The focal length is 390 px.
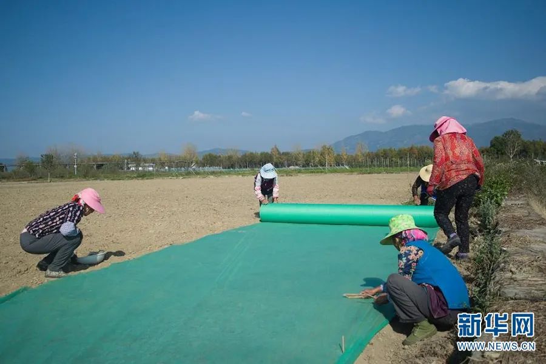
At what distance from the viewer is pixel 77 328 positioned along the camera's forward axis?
3.33 m

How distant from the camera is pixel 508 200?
7734 millimetres

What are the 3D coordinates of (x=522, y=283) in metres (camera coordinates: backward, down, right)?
(-3.06, 0.79, 1.94)

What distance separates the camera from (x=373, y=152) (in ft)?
244

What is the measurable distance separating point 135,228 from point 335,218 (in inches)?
153

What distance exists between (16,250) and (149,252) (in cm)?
214

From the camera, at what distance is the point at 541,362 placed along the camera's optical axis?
213cm

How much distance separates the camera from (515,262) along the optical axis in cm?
343

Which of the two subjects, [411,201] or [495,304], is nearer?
[495,304]

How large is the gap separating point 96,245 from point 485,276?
552cm

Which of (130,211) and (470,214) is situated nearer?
(470,214)

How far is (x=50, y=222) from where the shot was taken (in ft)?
15.4

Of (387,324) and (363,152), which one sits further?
(363,152)

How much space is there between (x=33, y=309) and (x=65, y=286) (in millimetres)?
574

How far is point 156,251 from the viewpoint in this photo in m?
5.78

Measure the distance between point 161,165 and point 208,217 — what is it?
43.5 metres

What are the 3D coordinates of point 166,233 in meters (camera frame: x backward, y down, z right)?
(-7.06, 0.93, -1.91)

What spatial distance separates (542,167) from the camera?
34.6ft

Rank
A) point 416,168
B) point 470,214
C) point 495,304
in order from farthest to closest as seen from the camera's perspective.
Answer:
point 416,168 → point 470,214 → point 495,304

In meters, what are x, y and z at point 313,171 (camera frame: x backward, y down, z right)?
(-42.84, -1.16, 4.46)

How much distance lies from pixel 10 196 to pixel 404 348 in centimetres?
1632

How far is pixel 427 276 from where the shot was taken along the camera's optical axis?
9.86 ft

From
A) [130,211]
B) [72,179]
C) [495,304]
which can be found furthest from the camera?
[72,179]
